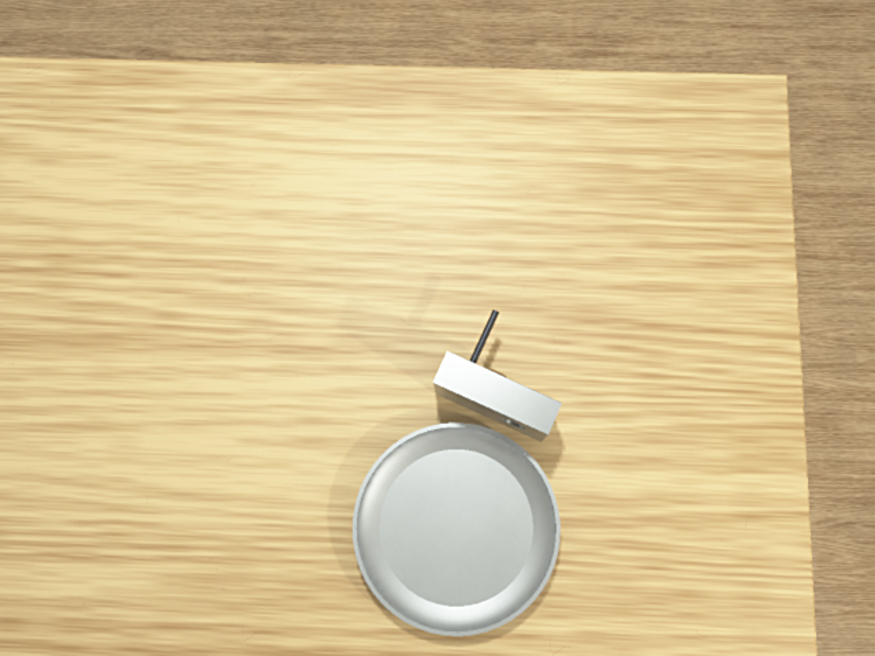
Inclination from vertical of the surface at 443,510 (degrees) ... 90
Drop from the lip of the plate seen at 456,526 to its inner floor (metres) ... 0.011
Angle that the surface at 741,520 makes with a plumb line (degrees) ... 90
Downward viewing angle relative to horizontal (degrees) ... 77
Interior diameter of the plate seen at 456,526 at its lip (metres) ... 0.142
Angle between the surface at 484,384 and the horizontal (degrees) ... 0
